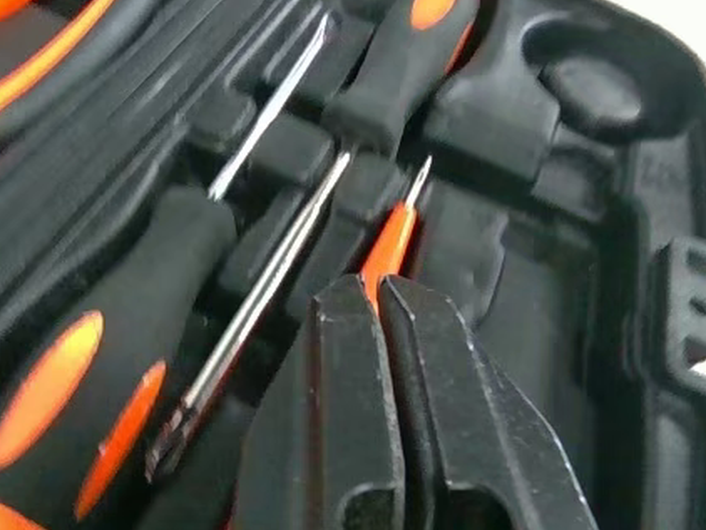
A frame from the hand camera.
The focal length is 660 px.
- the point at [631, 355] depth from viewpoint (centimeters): 14.7
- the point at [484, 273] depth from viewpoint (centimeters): 14.9
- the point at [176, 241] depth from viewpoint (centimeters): 13.1
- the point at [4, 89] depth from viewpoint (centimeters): 13.9
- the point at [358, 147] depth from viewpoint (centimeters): 16.2
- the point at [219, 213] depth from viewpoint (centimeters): 13.8
